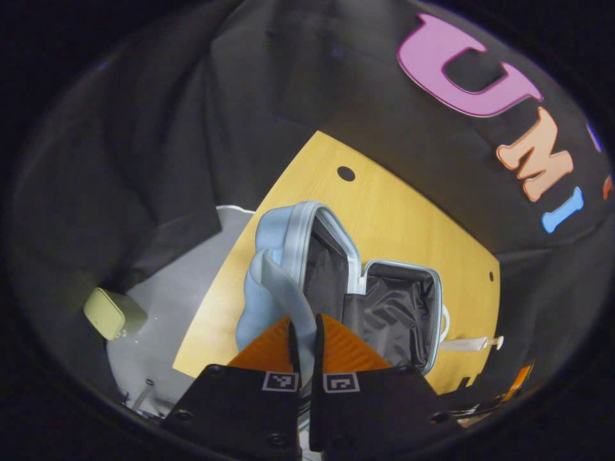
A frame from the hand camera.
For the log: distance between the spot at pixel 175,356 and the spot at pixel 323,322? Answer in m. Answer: 1.064
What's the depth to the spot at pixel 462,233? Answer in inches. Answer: 26.1
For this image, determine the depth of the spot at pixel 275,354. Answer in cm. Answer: 8.7
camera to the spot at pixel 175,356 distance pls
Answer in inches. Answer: 26.0
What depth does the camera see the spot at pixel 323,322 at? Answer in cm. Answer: 12.2
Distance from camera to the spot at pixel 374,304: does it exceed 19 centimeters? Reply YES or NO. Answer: YES.
